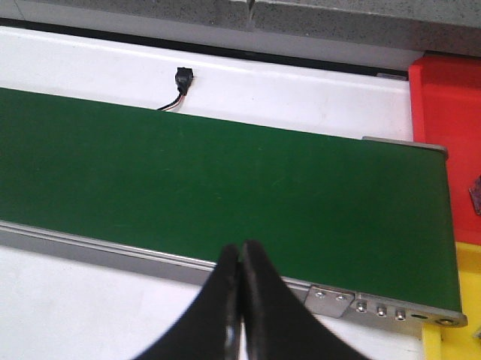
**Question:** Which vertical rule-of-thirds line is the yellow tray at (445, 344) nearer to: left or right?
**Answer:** Right.

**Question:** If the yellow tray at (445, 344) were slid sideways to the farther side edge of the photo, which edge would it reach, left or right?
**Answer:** Left.

